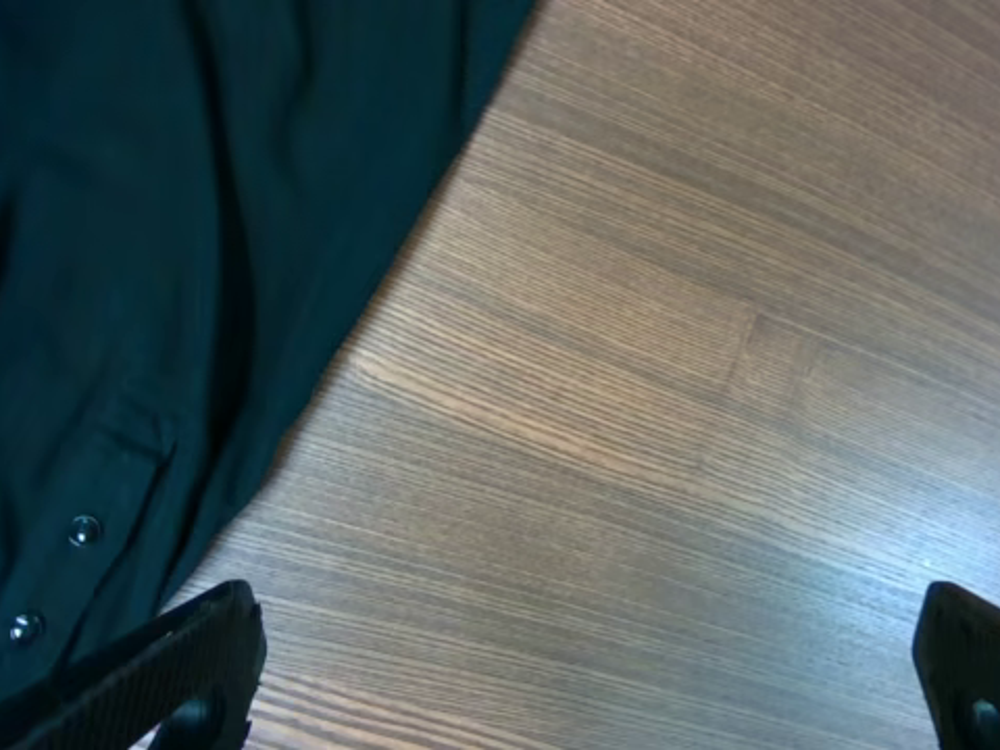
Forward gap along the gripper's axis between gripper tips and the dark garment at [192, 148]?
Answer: 197 mm.
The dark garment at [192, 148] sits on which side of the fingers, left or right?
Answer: Left.
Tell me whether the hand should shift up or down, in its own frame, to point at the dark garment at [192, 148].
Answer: Up.
